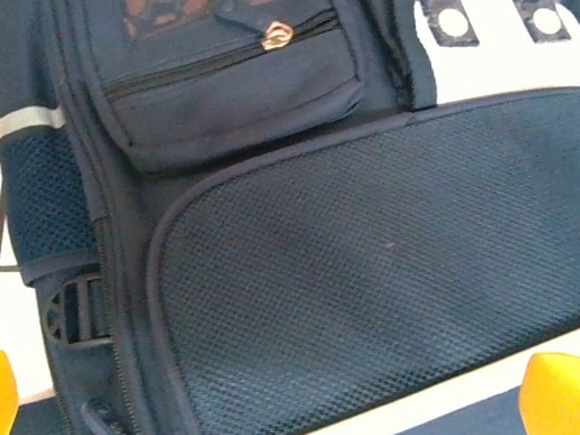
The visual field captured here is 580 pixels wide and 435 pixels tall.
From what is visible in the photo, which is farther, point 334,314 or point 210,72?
point 210,72

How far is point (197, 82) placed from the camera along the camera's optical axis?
0.217 meters

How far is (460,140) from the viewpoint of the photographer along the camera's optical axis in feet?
0.718

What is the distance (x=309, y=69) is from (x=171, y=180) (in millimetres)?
76

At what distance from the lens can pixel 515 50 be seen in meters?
0.248

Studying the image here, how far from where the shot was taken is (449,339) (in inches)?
7.47

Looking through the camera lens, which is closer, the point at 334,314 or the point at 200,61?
the point at 334,314

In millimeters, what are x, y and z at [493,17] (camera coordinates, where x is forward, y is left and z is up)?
(251, -99, 98)

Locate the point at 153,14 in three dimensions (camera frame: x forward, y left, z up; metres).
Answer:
(0.234, 0.064, 0.095)

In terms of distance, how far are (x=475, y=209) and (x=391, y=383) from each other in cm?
7.7

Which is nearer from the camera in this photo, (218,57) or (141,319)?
(141,319)

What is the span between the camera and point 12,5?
0.765 feet

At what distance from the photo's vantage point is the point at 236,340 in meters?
0.176

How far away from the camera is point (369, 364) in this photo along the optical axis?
18.1 cm

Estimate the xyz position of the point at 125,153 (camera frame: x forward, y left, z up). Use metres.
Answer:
(0.203, 0.066, 0.026)

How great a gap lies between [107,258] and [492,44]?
7.82 inches

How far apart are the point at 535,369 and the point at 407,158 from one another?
0.127m

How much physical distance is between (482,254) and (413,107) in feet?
0.221

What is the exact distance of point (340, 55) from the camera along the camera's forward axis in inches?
8.79

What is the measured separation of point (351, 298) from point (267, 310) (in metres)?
0.030

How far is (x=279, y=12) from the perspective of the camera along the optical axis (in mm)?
230
